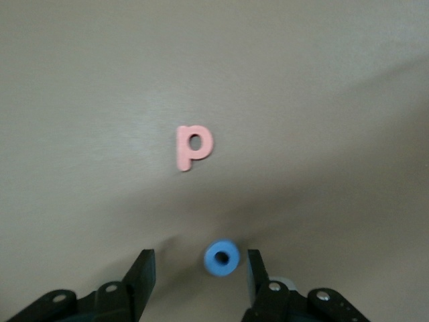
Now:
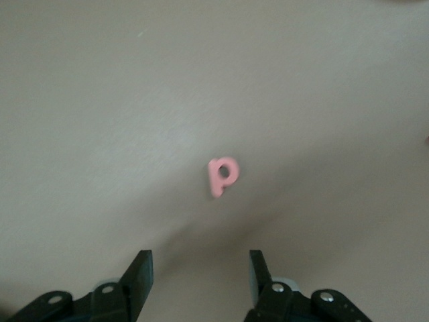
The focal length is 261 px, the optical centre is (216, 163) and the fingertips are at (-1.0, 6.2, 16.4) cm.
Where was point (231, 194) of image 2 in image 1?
[201, 171]
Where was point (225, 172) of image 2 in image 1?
[196, 143]
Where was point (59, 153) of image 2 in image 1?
out of view
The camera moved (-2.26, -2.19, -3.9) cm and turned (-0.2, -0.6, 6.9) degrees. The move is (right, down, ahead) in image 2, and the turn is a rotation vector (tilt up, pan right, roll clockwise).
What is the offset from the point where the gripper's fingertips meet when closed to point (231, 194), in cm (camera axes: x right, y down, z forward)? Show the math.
Match in image 1: (201, 171)
Lens distortion: small
Corrected for the turn = (201, 171) rotated by (0.2, 0.6, -6.9) degrees = (205, 172)
Shift in x = 205 - 231 = -26 px
Pixels from centre = 205 - 216 = -11 px
Depth = (focal length · move right - pixels from centre · move ahead) / shift = (261 · (-2.26) - (-11) · (-3.9)) / (-26) = (-589.86 - 42.9) / (-26) = -632.76 / (-26) = 24.3 cm
Right of the camera = (x - centre x) · depth / focal length = (231 - 216) · 24.3 / 261 = 1.4 cm
Down from the camera = (y - centre y) · depth / focal length = (194 - 163) · 24.3 / 261 = 2.9 cm
From the fingertips = (right, down, depth) - fingertips = (1.4, 2.9, 24.3) - (-1.0, 6.2, 16.4) = (2.4, -3.3, 7.9) cm
Between the fingers? no
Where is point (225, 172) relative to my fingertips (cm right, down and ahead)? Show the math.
Match in image 1: (196, 143)
Lens distortion: small
Corrected for the turn = (196, 143) rotated by (0.2, 0.6, -6.9) degrees = (196, 144)
Shift in x = 196 - 225 = -29 px
Pixels from centre = 196 - 216 = -20 px
Depth = (focal length · move right - pixels from centre · move ahead) / shift = (261 · (-2.26) - (-20) · (-3.9)) / (-29) = (-589.86 - 78) / (-29) = -667.86 / (-29) = 23.0 cm
Right of the camera = (x - centre x) · depth / focal length = (225 - 216) · 23.0 / 261 = 0.8 cm
Down from the camera = (y - centre y) · depth / focal length = (172 - 163) · 23.0 / 261 = 0.8 cm
From the fingertips = (right, down, depth) - fingertips = (0.8, 0.8, 23.0) - (-1.0, 6.2, 16.4) = (1.8, -5.4, 6.6) cm
Between the fingers? no
